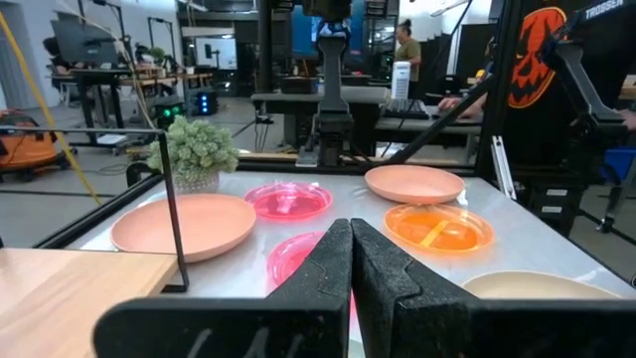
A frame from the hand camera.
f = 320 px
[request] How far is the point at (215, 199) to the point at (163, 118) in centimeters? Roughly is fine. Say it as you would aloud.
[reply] four hundred eighty-eight centimetres
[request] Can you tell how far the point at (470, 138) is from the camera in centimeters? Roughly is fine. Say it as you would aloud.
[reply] one hundred five centimetres
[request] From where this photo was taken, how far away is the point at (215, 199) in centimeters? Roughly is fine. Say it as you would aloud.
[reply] fifty-five centimetres
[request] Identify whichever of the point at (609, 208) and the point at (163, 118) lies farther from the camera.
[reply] the point at (163, 118)
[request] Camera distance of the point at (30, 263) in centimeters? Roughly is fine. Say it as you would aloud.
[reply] thirty-three centimetres
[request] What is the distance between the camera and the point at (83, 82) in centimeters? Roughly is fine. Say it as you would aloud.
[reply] three hundred eighty-nine centimetres
